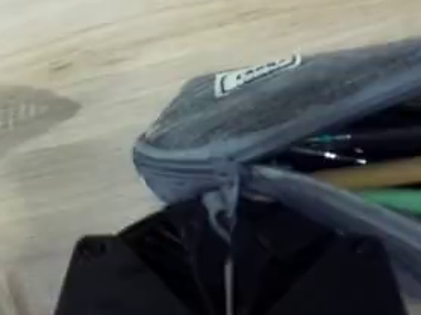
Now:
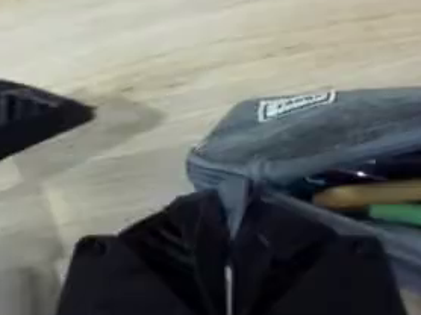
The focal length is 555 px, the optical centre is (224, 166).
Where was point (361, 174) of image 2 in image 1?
[333, 158]
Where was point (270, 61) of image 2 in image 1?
[223, 30]
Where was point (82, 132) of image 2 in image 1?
[10, 119]
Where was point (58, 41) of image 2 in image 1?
out of view
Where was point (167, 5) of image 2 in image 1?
out of view
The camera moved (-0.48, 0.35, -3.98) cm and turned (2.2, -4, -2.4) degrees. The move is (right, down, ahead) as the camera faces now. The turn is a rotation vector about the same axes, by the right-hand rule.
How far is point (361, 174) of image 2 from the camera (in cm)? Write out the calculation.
In image 1: (333, 158)
Lens distortion: small
Corrected for the turn = (333, 158) rotated by (-2.2, 4, 2.4) degrees = (374, 185)
Disparity in x = 374 - 361 = 13 px
Pixels from centre = 374 - 224 = 150 px
Depth = (focal length · move right - pixels from centre · move ahead) / disparity = (555 · (-0.48) - 150 · (-3.98)) / 13 = (-266.4 - (-597)) / 13 = 330.6 / 13 = 25.4 cm
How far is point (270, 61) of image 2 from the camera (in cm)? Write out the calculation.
In image 1: (223, 30)
Lens distortion: small
Corrected for the turn = (223, 30) rotated by (-2.2, 4, 2.4) degrees = (267, 53)
Disparity in y = 53 - 61 = -8 px, too small to triangulate
Estimated depth ≈ 31.8 cm
